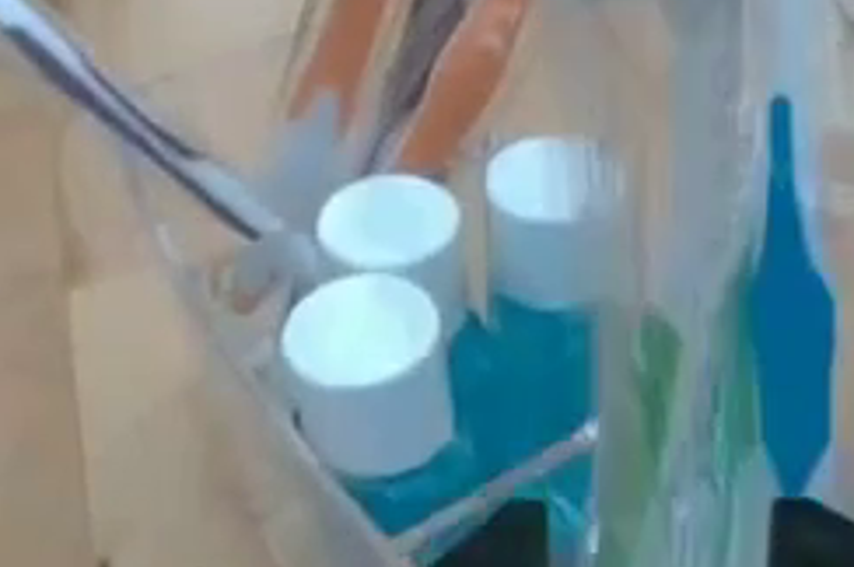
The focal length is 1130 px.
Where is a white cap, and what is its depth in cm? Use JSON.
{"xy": [358, 341], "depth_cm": 15.7}
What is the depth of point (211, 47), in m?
0.380
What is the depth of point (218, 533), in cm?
24.9
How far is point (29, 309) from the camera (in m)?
0.296
